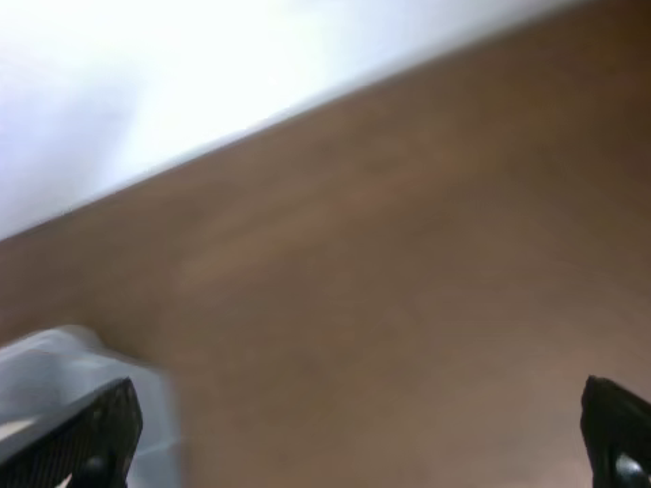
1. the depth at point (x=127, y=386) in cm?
9.4cm
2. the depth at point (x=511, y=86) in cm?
45.4cm
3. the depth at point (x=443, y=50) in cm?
48.3cm
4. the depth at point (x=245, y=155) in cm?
49.1cm
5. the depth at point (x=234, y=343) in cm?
42.8cm
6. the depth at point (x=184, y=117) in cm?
46.1cm
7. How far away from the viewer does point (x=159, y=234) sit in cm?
48.1cm
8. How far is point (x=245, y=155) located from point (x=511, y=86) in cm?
29.6cm
